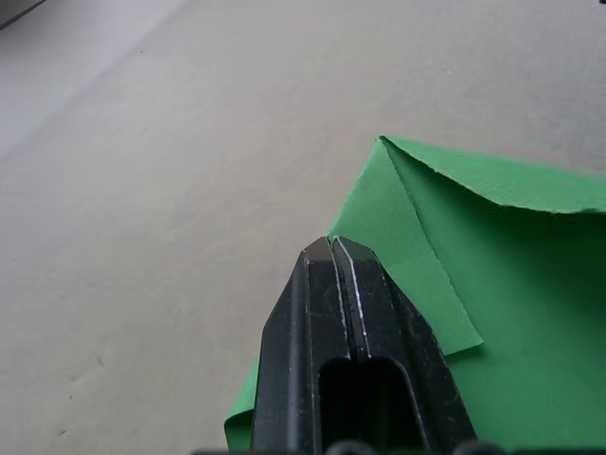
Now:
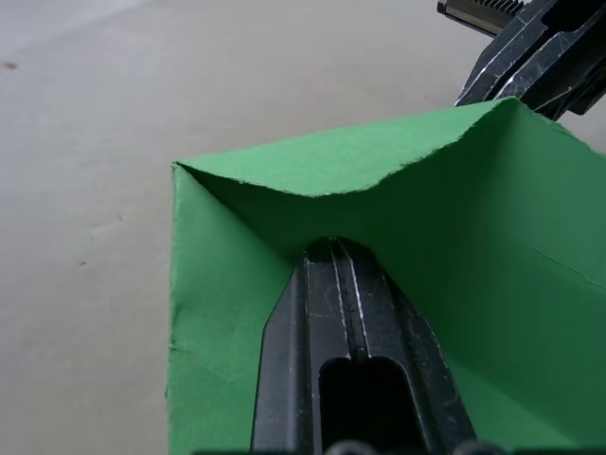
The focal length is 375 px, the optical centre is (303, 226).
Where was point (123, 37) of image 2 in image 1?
[102, 107]
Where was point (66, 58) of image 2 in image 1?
[45, 152]
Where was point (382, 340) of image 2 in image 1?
on the gripper
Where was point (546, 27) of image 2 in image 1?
out of view
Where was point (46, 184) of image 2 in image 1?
[27, 328]
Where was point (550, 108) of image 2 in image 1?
out of view
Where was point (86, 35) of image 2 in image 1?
[65, 116]
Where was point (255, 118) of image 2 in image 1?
[248, 185]
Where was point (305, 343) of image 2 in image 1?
on the gripper
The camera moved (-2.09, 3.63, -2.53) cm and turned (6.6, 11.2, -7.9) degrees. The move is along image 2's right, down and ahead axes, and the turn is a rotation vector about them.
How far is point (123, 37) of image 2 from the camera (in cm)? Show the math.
Same point in image 1: (102, 107)
Lens distortion: small
Without the rotation = (102, 107) rotated by (-6.6, -11.2, 7.9) degrees = (24, 107)
Parallax in x = 24 − 123 = -99 px
Pixels from centre = 24 − 303 = -279 px
Depth = (focal length × move right − pixels from centre × move ahead) ÷ parallax = (375 × (-2.09) − (-279) × (-2.53)) ÷ (-99) = (-783.75 − 705.87) ÷ (-99) = -1489.62 ÷ (-99) = 15.0 cm
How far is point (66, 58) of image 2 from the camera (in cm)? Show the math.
Same point in image 1: (45, 152)
Lens distortion: small
Without the rotation = (45, 152) rotated by (-6.6, -11.2, 7.9) degrees = (-60, 142)
Parallax in x = -60 − 66 = -126 px
Pixels from centre = -60 − 303 = -363 px
Depth = (focal length × move right − pixels from centre × move ahead) ÷ parallax = (375 × (-2.09) − (-363) × (-2.53)) ÷ (-126) = (-783.75 − 918.39) ÷ (-126) = -1702.14 ÷ (-126) = 13.5 cm
